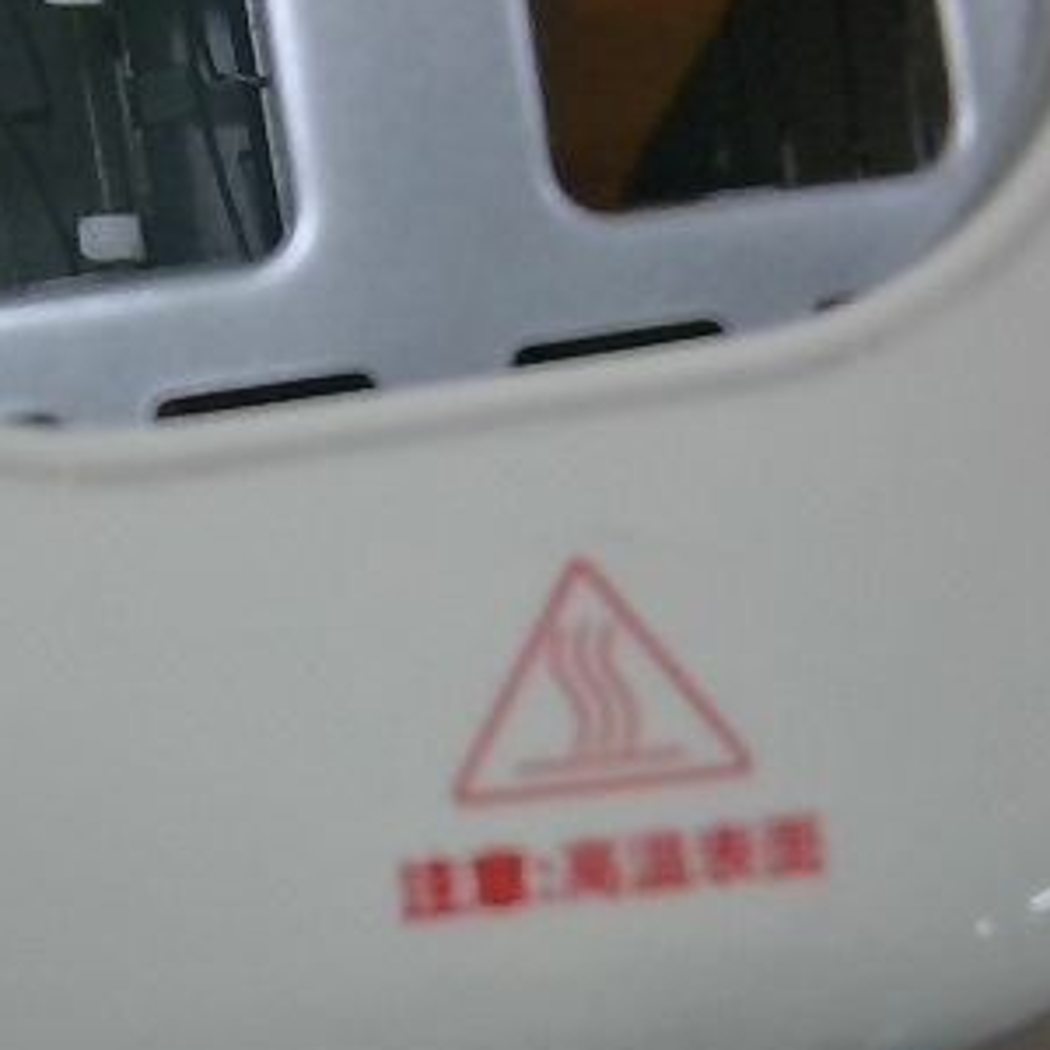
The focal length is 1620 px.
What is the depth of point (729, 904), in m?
0.098
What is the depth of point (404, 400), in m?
0.097
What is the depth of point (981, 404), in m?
0.099
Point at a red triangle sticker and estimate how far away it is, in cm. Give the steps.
Pixel: (596, 715)
Edge pixels: (576, 561), (604, 794)
Apparent size = sqrt((604 - 576)^2 + (794 - 561)^2) = 235 px
Physical size ≈ 1.4 cm
Depth = focal length * physical size / apparent size = 1620 * 1.4 / 235 = 9.7 cm
